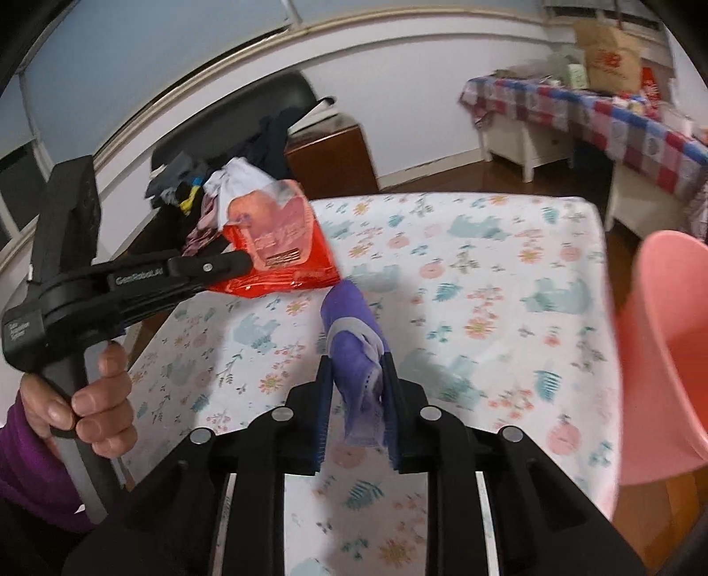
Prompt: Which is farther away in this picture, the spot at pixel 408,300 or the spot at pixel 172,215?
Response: The spot at pixel 172,215

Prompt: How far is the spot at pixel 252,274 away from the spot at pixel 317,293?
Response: Around 9.4 centimeters

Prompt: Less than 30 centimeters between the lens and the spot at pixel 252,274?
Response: Yes

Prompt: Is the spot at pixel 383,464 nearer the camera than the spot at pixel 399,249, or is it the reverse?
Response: The spot at pixel 383,464

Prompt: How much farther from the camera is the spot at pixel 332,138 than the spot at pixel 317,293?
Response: Around 25.4 centimeters

